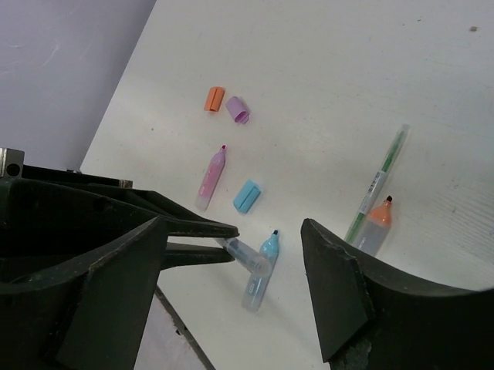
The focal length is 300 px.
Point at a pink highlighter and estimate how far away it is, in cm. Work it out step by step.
Pixel: (217, 163)
Endpoints: (199, 208), (224, 145)
Size in pixels = sqrt((224 - 199)^2 + (208 - 145)^2) = 68 px
Real size: about 10.7 cm
Depth = focal length * real size / size in pixels = 300 * 10.7 / 68 = 47.2 cm
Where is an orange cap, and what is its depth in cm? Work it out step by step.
Pixel: (217, 92)
Endpoints: (210, 111), (218, 87)
Size in pixels = sqrt((218 - 210)^2 + (111 - 87)^2) = 25 px
Real size: about 4.1 cm
Depth = focal length * real size / size in pixels = 300 * 4.1 / 25 = 49.2 cm
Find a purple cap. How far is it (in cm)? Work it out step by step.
Pixel: (235, 105)
Endpoints: (230, 98), (245, 122)
Size in pixels = sqrt((245 - 230)^2 + (122 - 98)^2) = 28 px
Real size: about 4.3 cm
Depth = focal length * real size / size in pixels = 300 * 4.3 / 28 = 46.1 cm
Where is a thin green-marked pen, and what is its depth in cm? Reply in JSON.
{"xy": [380, 179], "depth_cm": 31.2}
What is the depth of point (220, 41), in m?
0.54
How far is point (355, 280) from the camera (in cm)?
7.7
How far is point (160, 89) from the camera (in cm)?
63.7
